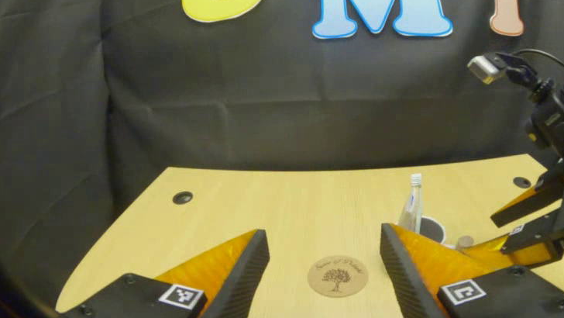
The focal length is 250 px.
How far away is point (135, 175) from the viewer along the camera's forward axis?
3.280 ft

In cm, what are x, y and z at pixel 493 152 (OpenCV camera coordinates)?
(73.7, 0.4, 64.1)

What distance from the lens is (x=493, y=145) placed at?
630mm

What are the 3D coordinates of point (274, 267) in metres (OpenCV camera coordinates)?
(-0.022, 0.239, 0.443)

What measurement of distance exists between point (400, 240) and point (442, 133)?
708mm

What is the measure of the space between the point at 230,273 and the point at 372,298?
35.7cm

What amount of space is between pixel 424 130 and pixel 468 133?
16.6cm

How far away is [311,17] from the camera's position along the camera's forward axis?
0.588 m

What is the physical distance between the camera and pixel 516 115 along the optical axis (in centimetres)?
56.0

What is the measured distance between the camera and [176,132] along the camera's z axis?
849mm

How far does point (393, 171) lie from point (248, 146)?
0.467 meters

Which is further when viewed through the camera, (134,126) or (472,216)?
(134,126)

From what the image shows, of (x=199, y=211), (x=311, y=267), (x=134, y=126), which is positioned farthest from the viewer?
(x=134, y=126)

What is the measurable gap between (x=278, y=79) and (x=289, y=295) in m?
0.623

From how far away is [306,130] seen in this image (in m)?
0.747

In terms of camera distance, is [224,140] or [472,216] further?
[224,140]

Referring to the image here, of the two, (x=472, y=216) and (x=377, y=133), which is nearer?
(x=472, y=216)

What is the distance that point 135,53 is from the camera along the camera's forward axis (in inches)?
28.94

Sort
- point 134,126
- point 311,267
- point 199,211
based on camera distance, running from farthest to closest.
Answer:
point 134,126 > point 199,211 > point 311,267

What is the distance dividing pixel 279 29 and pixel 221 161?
0.532 metres

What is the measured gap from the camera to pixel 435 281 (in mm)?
78

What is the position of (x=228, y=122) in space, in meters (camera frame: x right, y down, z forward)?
(-0.175, -0.131, 0.787)

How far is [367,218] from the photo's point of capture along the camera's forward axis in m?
0.525
